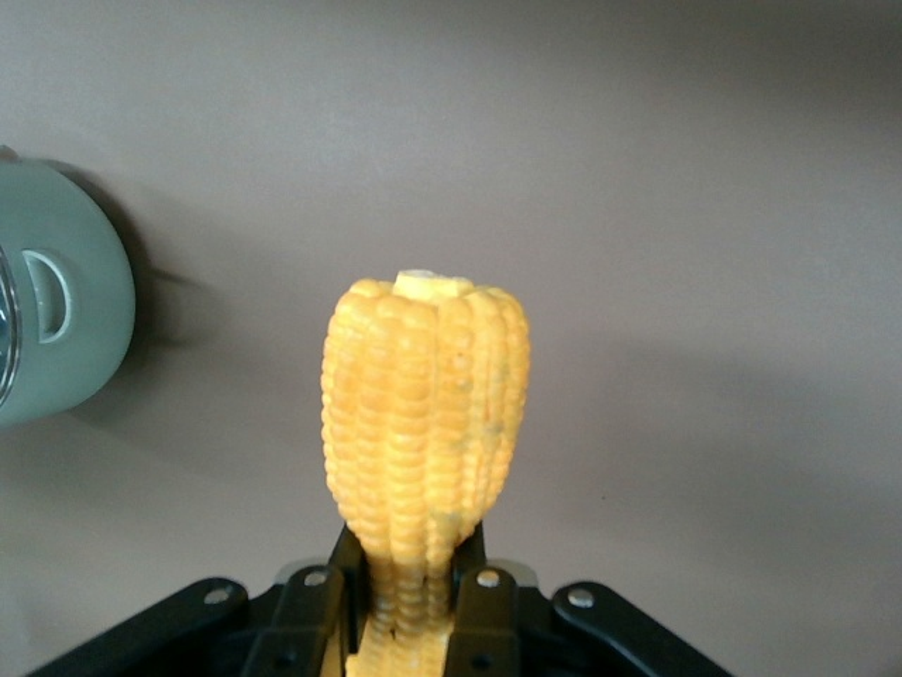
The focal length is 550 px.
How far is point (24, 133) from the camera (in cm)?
52.5
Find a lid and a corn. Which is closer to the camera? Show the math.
Lid: pixel (7, 295), depth ≈ 39.8 cm
Corn: pixel (427, 351), depth ≈ 11.2 cm
Comparison: 11.2 < 39.8
Closer to the camera: corn
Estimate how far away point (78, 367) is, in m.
0.466
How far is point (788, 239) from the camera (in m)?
0.416
